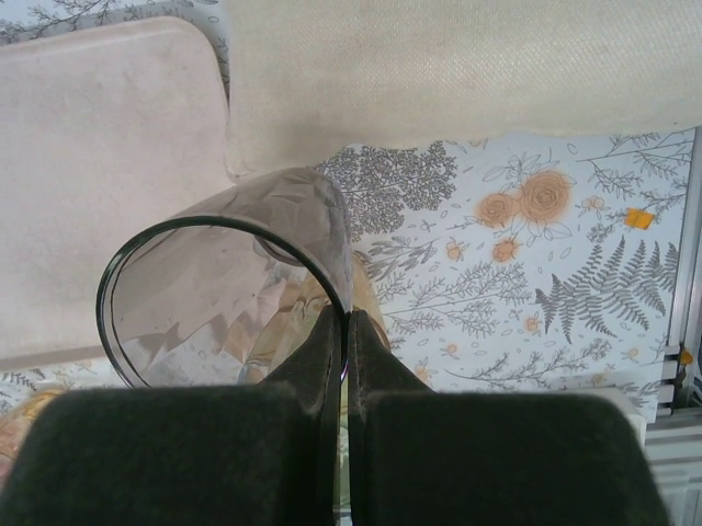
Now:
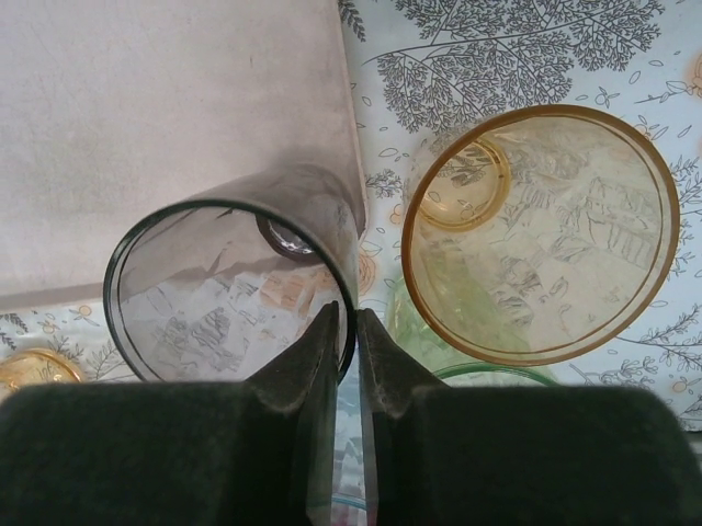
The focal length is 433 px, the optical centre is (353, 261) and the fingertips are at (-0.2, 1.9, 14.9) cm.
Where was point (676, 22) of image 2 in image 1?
[464, 182]
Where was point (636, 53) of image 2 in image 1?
[443, 200]
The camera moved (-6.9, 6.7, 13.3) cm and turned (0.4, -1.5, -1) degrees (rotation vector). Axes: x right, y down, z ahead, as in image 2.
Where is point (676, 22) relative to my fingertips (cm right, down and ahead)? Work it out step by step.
Same point in image 1: (464, 182)
Lens distortion: small
Corrected for the turn = (464, 182) rotated by (-0.4, 1.5, 1) degrees = (477, 187)
Parallax in x = 477 - 676 = -199 px
Pixels from centre = 477 - 353 = 124 px
Depth = (focal length * move right - pixels from centre * move ahead) / parallax = (433 * (-6.9) - 124 * 13.3) / (-199) = (-2987.7 - 1649.2) / (-199) = -4636.9 / (-199) = 23.3 cm
Right of the camera ≈ 17.6 cm
Down from the camera ≈ -13.0 cm
Offset = (right, down, depth) - fingertips = (17.6, -13.0, 23.3) - (-0.2, 1.9, 14.9) = (17.8, -14.9, 8.4) cm
If I closed now, would that point be between the fingertips? no
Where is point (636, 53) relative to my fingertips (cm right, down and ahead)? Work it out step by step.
Same point in image 1: (443, 200)
Lens distortion: small
Corrected for the turn = (443, 200) rotated by (-0.4, 1.5, 1) degrees = (456, 204)
Parallax in x = 456 - 636 = -180 px
Pixels from centre = 456 - 353 = 103 px
Depth = (focal length * move right - pixels from centre * move ahead) / parallax = (433 * (-6.9) - 103 * 13.3) / (-180) = (-2987.7 - 1369.9) / (-180) = -4357.6 / (-180) = 24.2 cm
Right of the camera ≈ 16.1 cm
Down from the camera ≈ -11.8 cm
Offset = (right, down, depth) - fingertips = (16.1, -11.8, 24.2) - (-0.2, 1.9, 14.9) = (16.3, -13.7, 9.3) cm
If I closed now, would that point be between the fingertips? no
